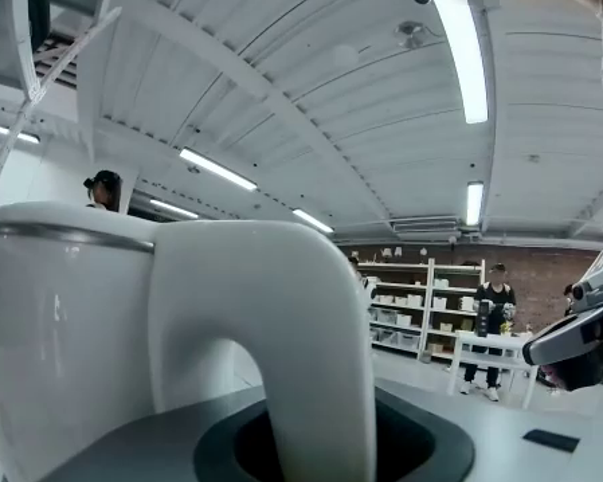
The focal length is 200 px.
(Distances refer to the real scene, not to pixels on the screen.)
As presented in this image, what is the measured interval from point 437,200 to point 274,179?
296.3 cm

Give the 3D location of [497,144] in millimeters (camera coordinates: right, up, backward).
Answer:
(1926, 1091, -1458)

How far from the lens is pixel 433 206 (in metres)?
3.366

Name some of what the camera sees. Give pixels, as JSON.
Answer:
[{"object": "handle", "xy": [298, 361]}]

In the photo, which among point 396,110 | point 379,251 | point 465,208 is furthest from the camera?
point 379,251

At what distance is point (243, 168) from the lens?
356.7 cm

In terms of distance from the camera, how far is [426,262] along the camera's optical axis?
3.706m

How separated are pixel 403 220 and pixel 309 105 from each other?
2.957 m

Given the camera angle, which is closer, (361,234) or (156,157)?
(156,157)

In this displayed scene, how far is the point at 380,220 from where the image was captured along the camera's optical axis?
4240 millimetres

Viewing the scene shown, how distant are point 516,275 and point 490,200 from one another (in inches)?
73.24

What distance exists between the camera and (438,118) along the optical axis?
1.753 metres

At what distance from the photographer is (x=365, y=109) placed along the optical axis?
1.985 metres

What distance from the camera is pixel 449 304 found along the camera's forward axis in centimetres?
323.3

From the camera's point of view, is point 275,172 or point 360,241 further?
point 360,241

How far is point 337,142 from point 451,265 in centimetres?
322.4

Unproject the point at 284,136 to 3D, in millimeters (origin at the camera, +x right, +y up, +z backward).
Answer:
(-252, 1414, -2663)

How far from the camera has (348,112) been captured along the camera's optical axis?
6.833 feet
